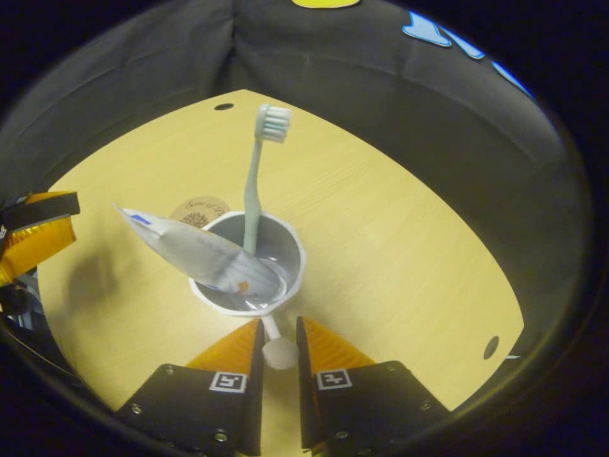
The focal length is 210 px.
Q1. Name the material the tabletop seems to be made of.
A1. Light-coloured wood

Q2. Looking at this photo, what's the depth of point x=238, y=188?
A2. Estimated at 27.2 cm.

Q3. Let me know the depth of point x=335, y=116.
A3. I'd estimate 53.8 cm.

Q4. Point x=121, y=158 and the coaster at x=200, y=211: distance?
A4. About 32.7 cm.

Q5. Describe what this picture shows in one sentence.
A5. A robotic gripper is positioned at a white cup holding a pale green toothbrush and a tube on a light wooden table, with dark fabric behind it.

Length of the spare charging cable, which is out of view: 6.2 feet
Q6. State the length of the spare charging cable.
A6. The spare charging cable is 6.2 feet long.

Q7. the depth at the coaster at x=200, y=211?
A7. About 24.2 cm.

